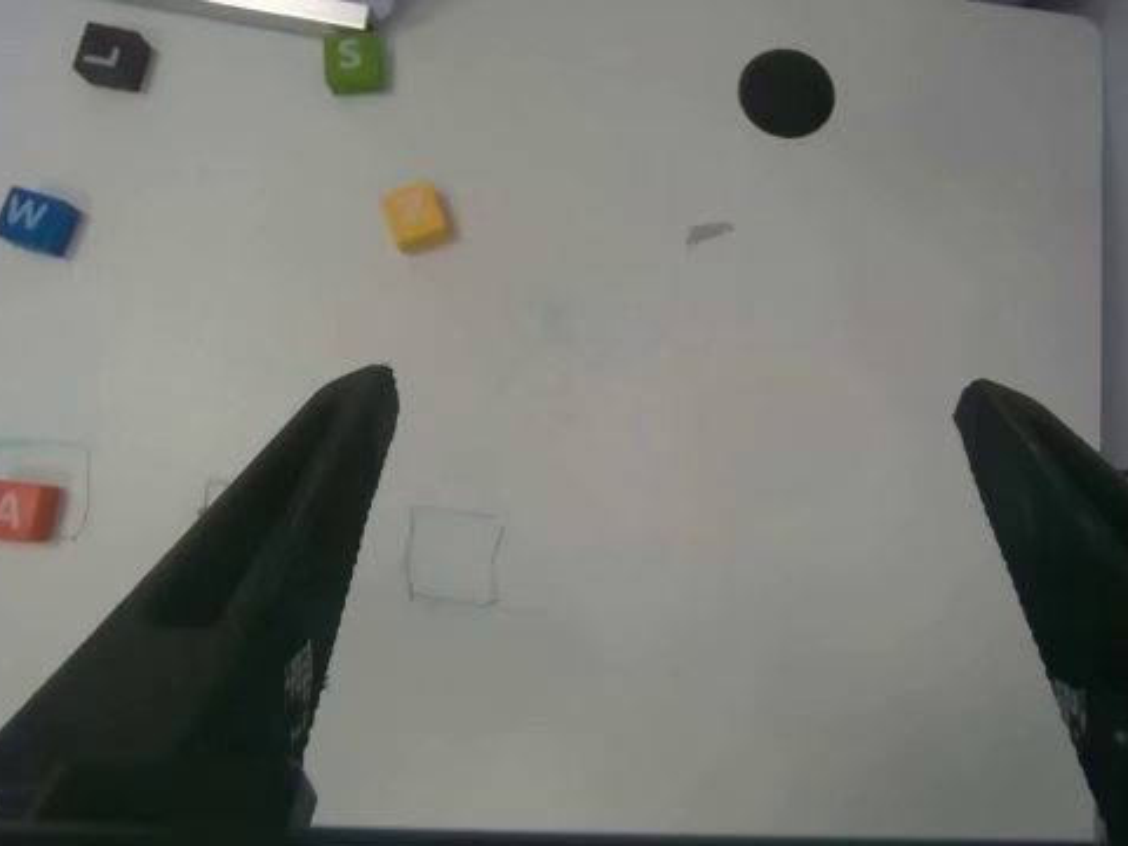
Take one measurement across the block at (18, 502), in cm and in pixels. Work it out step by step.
Real span ≈ 2.9 cm
Opposite edges: (14, 539), (21, 483)
Span in the image = √((21 − 14)² + (539 − 483)²) = 56 px
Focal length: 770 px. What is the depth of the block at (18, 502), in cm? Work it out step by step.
Depth = focal length × real span / span in the image = 770 × 2.9 / 56 = 39.9 cm
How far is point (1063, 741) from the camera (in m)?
0.414
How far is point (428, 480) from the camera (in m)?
0.418
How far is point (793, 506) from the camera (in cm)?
42.7
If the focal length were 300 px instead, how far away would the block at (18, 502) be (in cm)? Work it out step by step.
Depth = focal length × real span / span in the image = 300 × 2.9 / 56 = 15.5 cm
